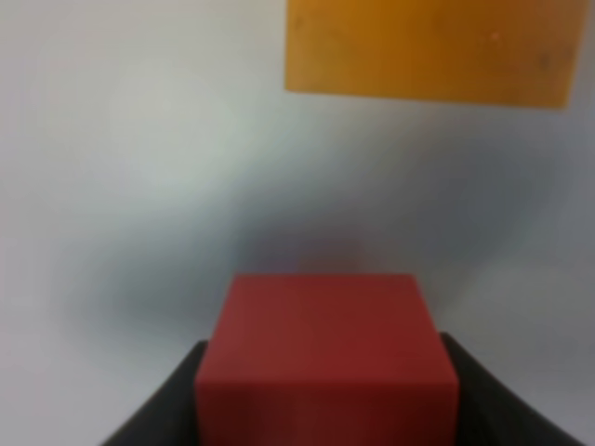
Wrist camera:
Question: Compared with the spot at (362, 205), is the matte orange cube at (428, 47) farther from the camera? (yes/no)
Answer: No

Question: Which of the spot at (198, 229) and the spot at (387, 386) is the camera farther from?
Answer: The spot at (198, 229)

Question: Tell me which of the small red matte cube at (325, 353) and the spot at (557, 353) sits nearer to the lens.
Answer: The small red matte cube at (325, 353)

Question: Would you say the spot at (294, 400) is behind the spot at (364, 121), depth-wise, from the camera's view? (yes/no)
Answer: No

